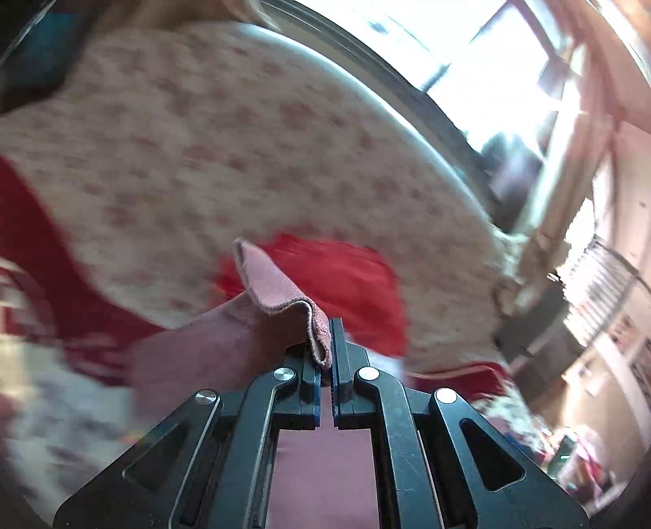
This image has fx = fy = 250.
From the camera, how far is the spot at pixel (380, 433)? The distance from the camera to the spot at pixel (380, 433) is 55 mm.
Say the depth of the spot at pixel (301, 438). The depth of the spot at pixel (301, 438) is 243 mm.
Which is closer: the spot at pixel (284, 416), the spot at pixel (438, 330)? Between the spot at pixel (284, 416) and the spot at pixel (438, 330), the lens is nearest to the spot at pixel (284, 416).
Estimate how far from the lens the spot at pixel (505, 257) is. The image puts the spot at pixel (505, 257) at a depth of 804 mm.
